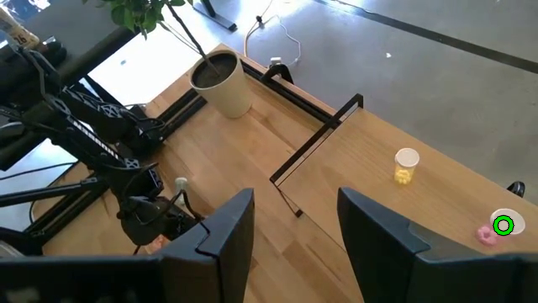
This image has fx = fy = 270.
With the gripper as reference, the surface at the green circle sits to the right.
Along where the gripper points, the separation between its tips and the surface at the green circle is 5 inches.
